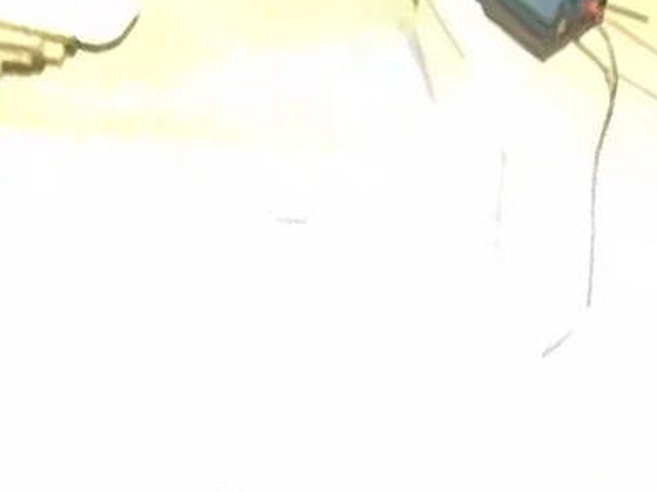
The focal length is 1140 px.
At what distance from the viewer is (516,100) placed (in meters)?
0.388

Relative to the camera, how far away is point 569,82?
39.3cm

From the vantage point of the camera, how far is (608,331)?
344 mm

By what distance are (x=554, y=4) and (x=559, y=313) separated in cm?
11.9

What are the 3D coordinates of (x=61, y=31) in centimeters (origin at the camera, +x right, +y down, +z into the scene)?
(-9.6, -7.7, 41.7)

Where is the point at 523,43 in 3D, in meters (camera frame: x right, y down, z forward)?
(0.070, -0.072, 0.403)

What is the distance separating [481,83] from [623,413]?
5.01 inches

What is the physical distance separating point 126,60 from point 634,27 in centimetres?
18.3

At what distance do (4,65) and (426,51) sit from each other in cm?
14.9

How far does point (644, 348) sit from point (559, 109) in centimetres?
9.1

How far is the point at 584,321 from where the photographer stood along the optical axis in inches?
13.63

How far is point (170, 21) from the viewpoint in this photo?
42.3 cm

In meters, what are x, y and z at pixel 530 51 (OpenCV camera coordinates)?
(0.072, -0.069, 0.402)

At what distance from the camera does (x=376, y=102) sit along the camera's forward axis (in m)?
0.394

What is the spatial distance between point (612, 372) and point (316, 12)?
0.175 m

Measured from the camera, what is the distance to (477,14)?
0.413m

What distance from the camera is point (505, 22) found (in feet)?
1.338

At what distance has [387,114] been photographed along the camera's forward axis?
39.0 cm
